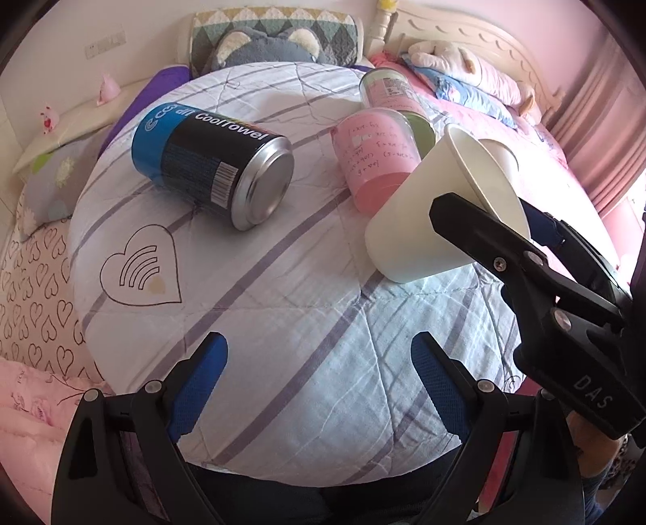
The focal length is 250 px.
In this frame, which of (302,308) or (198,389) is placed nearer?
(198,389)

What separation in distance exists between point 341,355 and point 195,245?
0.115 metres

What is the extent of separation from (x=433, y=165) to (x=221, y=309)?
0.440 ft

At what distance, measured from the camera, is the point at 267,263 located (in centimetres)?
15.4

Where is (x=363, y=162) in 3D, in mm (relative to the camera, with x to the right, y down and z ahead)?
(31, -68, 153)

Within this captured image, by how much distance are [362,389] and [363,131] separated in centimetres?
16.8

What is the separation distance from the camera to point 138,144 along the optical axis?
0.126 m

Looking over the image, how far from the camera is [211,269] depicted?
0.475ft

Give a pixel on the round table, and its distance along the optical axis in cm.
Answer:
(282, 343), 13.2 cm

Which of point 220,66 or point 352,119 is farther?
point 220,66

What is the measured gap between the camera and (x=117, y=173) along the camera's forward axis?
16.8 centimetres

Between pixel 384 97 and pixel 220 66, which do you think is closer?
pixel 384 97

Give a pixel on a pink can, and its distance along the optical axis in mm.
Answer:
(375, 158), 148 mm

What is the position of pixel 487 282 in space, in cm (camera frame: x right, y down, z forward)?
(14.5, 1.4, 17.7)

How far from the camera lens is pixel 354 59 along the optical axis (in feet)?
2.486

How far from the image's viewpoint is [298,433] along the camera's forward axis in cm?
11.1

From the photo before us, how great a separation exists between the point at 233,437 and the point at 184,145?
168 mm

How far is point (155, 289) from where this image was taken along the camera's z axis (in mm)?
132

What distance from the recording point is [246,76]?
0.283m
